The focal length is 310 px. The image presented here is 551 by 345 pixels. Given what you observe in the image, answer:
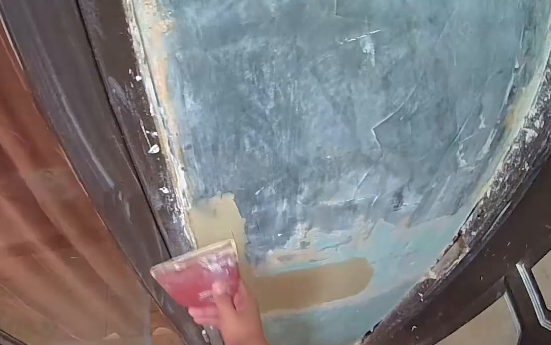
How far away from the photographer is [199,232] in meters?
0.41

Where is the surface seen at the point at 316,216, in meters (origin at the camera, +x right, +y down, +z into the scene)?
(0.062, 0.063, 0.448)

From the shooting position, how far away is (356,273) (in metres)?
0.63

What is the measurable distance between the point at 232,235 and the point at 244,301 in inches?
3.94

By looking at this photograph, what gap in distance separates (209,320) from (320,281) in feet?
0.93

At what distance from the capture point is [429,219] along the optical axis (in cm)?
54.6

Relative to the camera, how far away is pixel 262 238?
45.5 centimetres

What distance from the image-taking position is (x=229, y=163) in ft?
1.13

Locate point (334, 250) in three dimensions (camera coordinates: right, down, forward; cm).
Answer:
(10.8, 13.5, 53.0)

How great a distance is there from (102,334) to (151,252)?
1.18m

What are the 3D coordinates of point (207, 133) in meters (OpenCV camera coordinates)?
(-0.068, -0.041, 0.307)

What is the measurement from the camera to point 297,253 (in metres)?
0.51

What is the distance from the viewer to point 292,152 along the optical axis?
35.4 cm

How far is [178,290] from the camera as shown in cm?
40.2

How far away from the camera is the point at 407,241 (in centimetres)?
59.1

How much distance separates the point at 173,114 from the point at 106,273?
919mm
